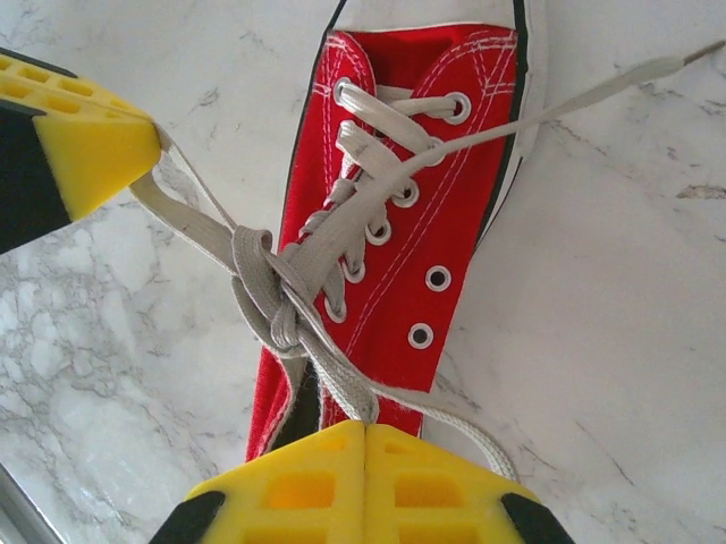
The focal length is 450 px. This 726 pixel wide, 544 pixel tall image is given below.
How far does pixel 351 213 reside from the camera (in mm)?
132

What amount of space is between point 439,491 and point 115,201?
0.859 feet

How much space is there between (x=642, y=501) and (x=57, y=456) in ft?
1.016

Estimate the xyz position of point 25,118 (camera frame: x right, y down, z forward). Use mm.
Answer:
(-96, -45, 126)

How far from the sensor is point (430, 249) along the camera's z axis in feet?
0.467

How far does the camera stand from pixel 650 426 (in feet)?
0.484

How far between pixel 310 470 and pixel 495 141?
0.113 metres

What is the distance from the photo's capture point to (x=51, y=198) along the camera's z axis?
0.140 meters

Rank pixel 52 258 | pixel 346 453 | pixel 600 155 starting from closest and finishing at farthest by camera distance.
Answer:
pixel 346 453
pixel 600 155
pixel 52 258

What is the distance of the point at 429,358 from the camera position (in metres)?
0.145

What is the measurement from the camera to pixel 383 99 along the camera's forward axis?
15.4 cm

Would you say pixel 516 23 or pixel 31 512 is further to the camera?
pixel 31 512

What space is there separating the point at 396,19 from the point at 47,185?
4.88 inches

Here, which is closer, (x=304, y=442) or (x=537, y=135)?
(x=304, y=442)

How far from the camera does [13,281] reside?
11.87 inches

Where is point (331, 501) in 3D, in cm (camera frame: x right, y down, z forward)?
(-0.4, 3.3, 6.5)

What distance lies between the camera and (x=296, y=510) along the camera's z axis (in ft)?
0.200

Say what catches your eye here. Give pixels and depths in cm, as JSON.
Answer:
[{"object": "knot", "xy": [276, 297], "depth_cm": 12.0}]
